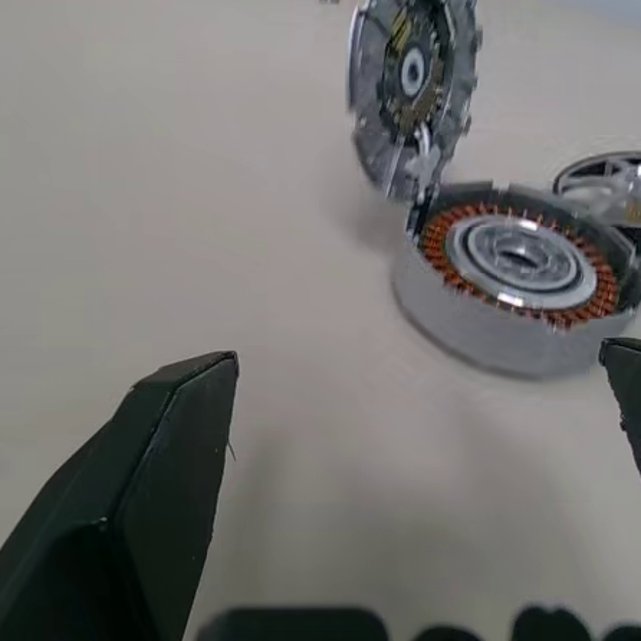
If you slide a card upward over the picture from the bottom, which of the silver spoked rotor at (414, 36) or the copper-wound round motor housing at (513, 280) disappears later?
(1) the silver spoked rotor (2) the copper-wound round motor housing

(1)

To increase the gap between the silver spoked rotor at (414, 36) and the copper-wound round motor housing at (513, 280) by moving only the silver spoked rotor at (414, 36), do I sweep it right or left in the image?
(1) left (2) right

(1)

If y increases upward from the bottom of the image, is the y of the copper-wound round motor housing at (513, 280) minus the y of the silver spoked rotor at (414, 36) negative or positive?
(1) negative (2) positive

(1)

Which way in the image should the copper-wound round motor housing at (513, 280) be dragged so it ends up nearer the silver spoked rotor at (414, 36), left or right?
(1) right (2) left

(2)

